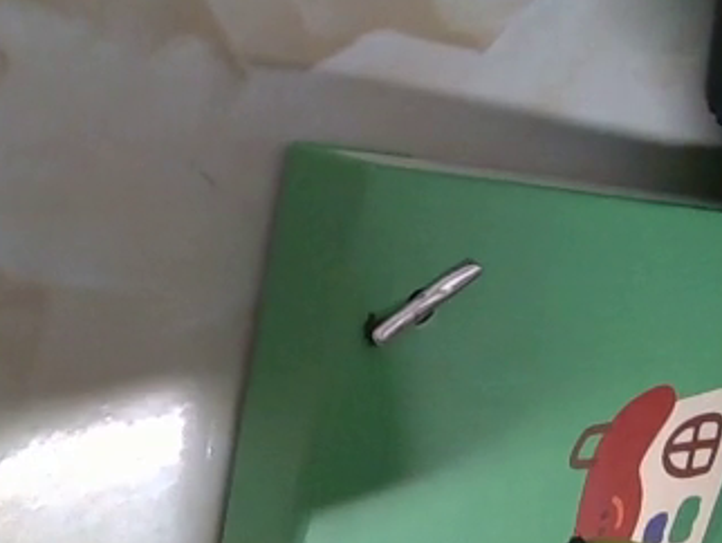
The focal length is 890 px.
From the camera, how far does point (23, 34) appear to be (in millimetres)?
88

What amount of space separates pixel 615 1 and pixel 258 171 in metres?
0.058

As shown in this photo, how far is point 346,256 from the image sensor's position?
95mm

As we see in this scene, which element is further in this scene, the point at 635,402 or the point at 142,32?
the point at 635,402

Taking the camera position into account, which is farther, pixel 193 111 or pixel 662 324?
pixel 662 324

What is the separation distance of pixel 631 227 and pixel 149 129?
0.062 m

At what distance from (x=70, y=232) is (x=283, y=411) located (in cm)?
3.2

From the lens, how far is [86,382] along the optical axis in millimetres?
102

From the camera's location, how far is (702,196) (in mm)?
147

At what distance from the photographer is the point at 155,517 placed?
11.2cm

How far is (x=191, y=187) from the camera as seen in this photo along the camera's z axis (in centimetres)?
10.2

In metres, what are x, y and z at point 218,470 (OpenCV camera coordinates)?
(-0.019, 0.026, 0.115)

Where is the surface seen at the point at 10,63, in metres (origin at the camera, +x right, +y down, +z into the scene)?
(-0.036, -0.021, 0.088)

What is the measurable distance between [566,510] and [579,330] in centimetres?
2.7

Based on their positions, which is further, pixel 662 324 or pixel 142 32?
pixel 662 324

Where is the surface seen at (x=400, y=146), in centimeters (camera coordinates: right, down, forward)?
(0.5, -1.6, 11.5)

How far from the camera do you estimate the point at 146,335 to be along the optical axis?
104mm

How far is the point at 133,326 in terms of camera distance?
10.3 cm

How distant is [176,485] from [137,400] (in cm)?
1.4

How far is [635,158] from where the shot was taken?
137mm

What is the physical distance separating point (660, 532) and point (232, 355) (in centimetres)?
7.4
